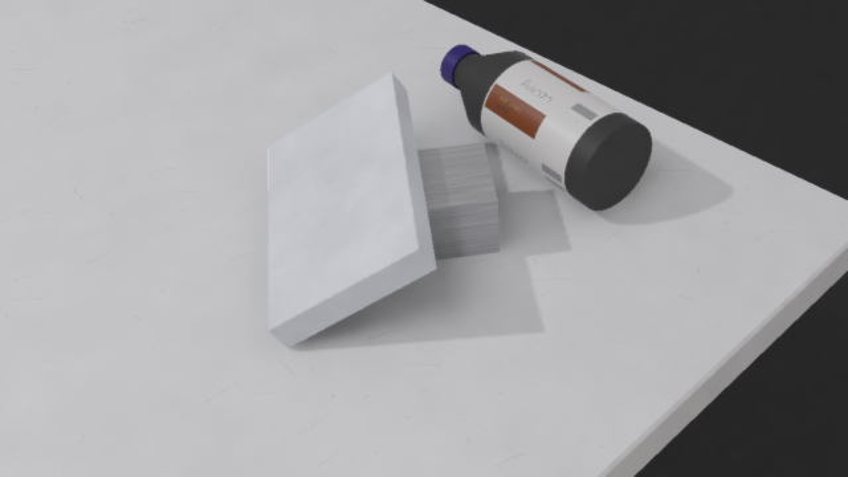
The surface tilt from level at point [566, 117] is 25°.
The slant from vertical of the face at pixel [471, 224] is 0°.
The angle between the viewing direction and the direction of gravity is 48°.
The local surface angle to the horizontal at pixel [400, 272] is 90°.
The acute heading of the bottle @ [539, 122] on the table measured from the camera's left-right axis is 53°.
